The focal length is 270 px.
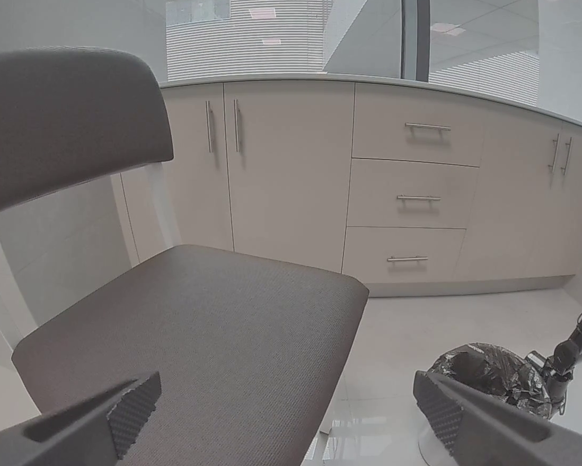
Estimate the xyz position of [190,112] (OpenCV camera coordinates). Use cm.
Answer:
(-29.4, -35.8, 74.7)

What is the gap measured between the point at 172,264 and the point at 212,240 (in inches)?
19.44

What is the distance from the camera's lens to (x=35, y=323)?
485mm

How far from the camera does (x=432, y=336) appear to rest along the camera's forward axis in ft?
2.843

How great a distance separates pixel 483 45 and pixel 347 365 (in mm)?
1555

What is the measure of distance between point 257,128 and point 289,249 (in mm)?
405

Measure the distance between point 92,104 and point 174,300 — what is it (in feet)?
0.996

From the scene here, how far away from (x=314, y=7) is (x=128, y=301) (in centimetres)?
138.0

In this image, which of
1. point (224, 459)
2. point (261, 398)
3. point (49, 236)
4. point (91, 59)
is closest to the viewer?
point (224, 459)

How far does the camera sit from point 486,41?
1.020 meters

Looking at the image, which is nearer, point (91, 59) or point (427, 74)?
point (91, 59)

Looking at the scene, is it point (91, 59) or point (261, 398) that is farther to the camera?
point (91, 59)

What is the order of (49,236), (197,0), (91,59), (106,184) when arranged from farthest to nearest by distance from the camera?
(197,0), (106,184), (49,236), (91,59)

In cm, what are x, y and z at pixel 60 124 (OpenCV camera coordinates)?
(-30.0, -14.5, 27.7)

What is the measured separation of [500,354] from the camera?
482mm

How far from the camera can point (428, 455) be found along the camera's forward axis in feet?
1.586

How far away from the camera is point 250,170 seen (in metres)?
0.823

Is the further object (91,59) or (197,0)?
(197,0)

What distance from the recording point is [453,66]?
3.559ft

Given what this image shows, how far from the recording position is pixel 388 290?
105.6cm

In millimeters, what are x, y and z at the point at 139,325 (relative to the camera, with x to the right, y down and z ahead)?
(-182, 111, 292)

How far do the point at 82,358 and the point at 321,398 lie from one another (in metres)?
0.258

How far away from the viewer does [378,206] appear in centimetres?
86.7
